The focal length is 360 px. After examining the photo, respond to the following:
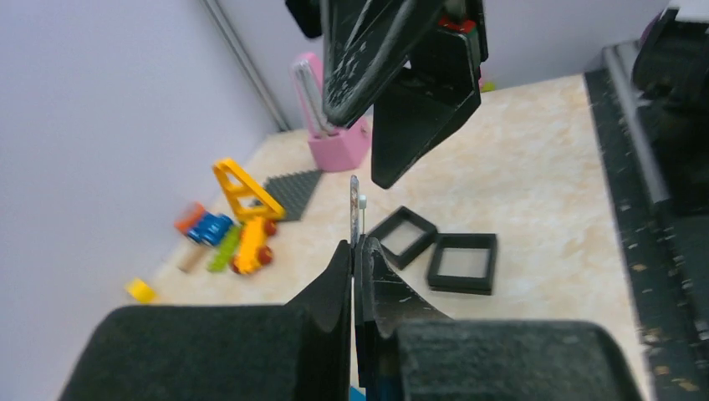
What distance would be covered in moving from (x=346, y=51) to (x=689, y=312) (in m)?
0.354

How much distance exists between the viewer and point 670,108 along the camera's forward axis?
36.9 centimetres

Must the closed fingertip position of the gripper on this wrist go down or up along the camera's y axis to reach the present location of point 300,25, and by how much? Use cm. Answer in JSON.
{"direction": "up", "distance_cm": 15.3}

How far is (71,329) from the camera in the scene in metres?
0.541

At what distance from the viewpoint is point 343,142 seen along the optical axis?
631 millimetres

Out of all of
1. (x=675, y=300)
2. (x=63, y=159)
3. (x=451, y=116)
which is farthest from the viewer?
(x=63, y=159)

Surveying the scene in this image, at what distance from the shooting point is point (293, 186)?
679 mm

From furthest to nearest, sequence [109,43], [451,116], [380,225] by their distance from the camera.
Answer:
[109,43]
[380,225]
[451,116]

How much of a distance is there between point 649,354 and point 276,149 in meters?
0.756

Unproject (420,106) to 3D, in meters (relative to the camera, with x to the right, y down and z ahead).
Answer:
(0.035, -0.056, 0.214)

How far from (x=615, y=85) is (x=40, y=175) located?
2.862 ft

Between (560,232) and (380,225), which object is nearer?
(560,232)

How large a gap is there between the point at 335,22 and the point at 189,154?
2.165 feet

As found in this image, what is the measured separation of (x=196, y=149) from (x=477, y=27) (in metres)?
0.700

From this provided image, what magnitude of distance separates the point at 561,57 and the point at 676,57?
37.8 cm

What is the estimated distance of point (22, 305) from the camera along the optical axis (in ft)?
1.618

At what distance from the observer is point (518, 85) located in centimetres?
65.6

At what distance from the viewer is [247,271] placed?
0.529 metres

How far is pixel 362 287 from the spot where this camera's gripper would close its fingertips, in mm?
56

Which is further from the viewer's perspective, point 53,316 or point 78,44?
point 78,44

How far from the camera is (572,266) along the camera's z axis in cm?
36.2

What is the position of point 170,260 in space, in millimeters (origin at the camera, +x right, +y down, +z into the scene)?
(-351, 111, 665)

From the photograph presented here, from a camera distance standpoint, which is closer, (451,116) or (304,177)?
(451,116)

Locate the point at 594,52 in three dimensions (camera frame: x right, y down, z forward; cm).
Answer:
(42.4, -26.8, 64.6)

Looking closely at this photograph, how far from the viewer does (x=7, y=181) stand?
488 mm

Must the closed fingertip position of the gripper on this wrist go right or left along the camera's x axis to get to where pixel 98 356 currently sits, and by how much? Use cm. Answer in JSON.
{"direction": "left", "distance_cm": 2.3}

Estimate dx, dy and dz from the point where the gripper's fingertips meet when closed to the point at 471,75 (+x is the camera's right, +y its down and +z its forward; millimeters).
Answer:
(61, -88, 48)
